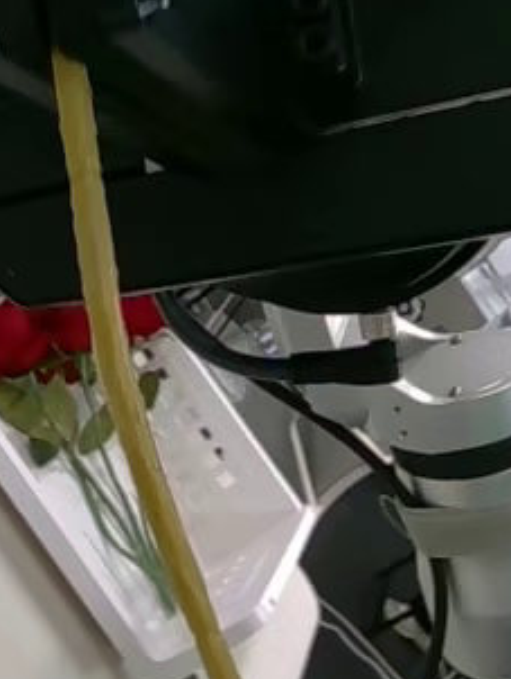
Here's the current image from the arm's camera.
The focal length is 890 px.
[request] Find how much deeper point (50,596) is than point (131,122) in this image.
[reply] My estimate is 21.8 inches.
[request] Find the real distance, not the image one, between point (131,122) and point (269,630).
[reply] Somewhere around 35.0 inches.
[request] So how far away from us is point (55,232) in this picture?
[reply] Roughly 6.0 inches.
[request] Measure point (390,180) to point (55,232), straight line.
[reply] Roughly 2.3 inches in a straight line.
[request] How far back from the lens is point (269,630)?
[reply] About 36.6 inches from the camera.
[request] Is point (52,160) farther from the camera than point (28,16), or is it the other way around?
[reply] point (52,160)
